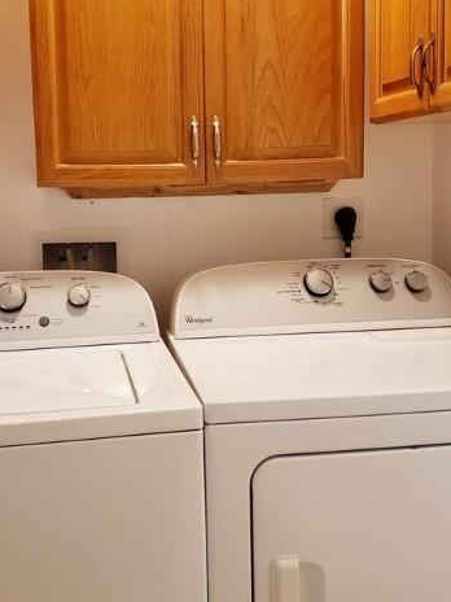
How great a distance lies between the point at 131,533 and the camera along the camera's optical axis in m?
1.27

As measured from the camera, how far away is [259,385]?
4.59 feet

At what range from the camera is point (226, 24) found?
1.73 meters

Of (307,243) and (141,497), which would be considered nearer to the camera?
(141,497)

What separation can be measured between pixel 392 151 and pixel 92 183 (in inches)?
35.2

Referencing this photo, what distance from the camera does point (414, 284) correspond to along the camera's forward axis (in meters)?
1.95

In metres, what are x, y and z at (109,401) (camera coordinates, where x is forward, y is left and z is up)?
(1.31, 0.20, -0.18)

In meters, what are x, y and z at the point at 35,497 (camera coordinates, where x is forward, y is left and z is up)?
(1.23, 0.31, -0.32)

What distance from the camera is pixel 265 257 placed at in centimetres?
209

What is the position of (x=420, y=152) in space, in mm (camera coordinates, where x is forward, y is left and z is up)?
(2154, -553, 423)

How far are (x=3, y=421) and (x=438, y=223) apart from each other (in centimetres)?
142

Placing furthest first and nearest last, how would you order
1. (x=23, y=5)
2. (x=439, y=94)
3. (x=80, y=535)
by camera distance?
(x=23, y=5), (x=439, y=94), (x=80, y=535)

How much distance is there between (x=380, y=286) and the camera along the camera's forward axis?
76.1 inches

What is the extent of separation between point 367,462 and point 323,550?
173 mm

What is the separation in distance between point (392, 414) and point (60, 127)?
37.8 inches

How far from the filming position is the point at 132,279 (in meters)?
1.95

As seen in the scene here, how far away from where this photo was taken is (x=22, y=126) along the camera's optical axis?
1.92 metres

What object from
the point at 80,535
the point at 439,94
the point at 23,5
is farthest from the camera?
the point at 23,5

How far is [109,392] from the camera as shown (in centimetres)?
137

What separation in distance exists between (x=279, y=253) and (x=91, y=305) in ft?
1.91

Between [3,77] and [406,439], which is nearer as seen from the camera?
[406,439]

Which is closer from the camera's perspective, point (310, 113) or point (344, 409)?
point (344, 409)

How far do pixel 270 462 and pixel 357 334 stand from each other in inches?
24.9
